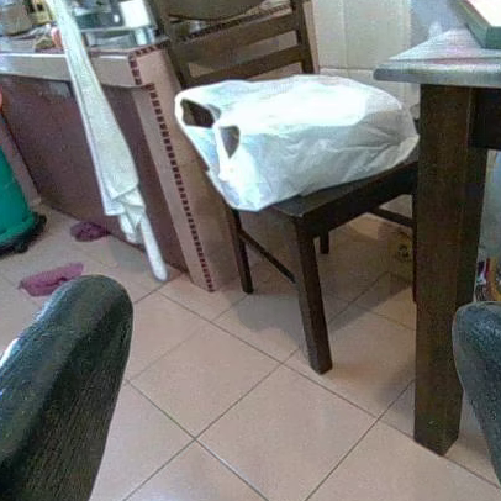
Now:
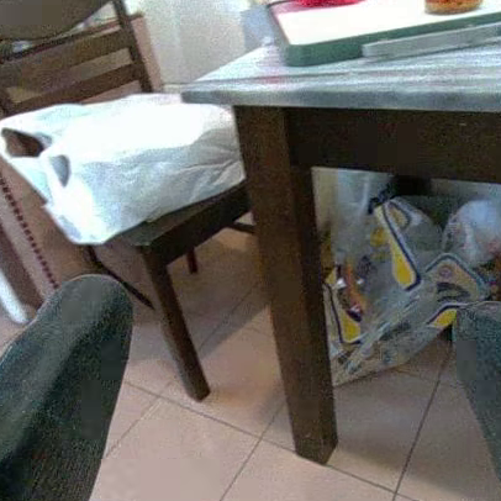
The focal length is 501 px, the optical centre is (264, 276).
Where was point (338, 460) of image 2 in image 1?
[457, 454]
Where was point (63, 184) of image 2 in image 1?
[229, 153]
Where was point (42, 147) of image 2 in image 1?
[212, 118]
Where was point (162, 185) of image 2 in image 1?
[321, 162]
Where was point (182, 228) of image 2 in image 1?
[333, 205]
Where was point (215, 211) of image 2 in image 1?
[365, 192]
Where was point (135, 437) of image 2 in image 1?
[258, 397]
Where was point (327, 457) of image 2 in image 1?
[446, 449]
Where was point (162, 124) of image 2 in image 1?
[327, 103]
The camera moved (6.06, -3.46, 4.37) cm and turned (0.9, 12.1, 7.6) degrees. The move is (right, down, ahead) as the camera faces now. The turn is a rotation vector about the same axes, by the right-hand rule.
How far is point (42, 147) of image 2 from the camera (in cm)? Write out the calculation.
Same point in image 1: (212, 118)
Lens distortion: small
Without the rotation = (212, 118) rotated by (-0.9, -12.1, -7.6) degrees = (80, 135)
Shift in x = 80 - 42 = 38 px
Pixels from centre = 80 - 264 = -184 px
Depth = (focal length * move right - pixels from centre * move ahead) / shift = (501 * 6.06 - (-184) * 4.37) / 38 = (3036.06 - (-804.08)) / 38 = 3840.14 / 38 = 101.1 cm
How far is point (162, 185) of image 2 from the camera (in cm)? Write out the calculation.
Same point in image 1: (321, 162)
Lens distortion: small
Without the rotation = (321, 162) rotated by (-0.9, -12.1, -7.6) degrees = (200, 171)
Shift in x = 200 - 162 = 38 px
Pixels from centre = 200 - 264 = -64 px
Depth = (focal length * move right - pixels from centre * move ahead) / shift = (501 * 6.06 - (-64) * 4.37) / 38 = (3036.06 - (-279.68)) / 38 = 3315.74 / 38 = 87.3 cm
